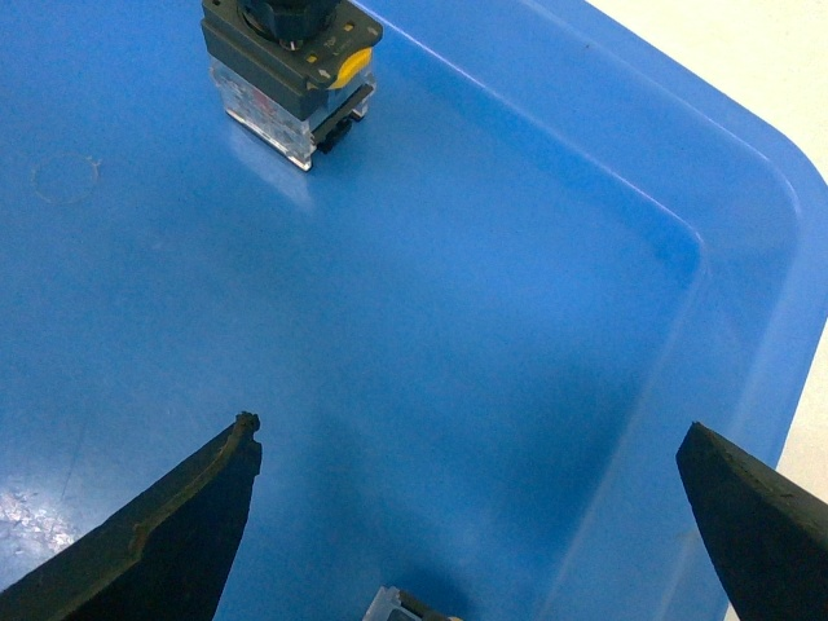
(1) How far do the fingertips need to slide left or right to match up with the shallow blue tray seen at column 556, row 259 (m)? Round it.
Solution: 0.03 meters to the right
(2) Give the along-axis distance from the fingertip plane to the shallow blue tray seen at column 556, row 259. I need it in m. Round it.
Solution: 0.08 meters
